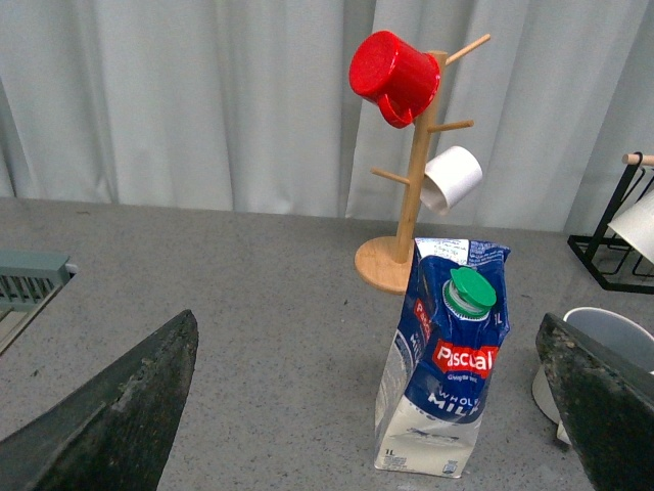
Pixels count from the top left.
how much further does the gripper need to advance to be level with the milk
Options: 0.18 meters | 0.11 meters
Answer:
0.11 meters
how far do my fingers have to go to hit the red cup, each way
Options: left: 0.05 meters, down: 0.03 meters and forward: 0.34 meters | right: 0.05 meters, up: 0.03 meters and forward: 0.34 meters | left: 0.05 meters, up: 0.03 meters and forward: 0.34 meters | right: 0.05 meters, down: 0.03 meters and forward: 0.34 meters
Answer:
right: 0.05 meters, up: 0.03 meters and forward: 0.34 meters
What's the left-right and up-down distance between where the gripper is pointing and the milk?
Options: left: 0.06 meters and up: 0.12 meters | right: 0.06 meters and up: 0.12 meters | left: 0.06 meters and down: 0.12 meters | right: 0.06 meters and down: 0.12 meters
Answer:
right: 0.06 meters and down: 0.12 meters
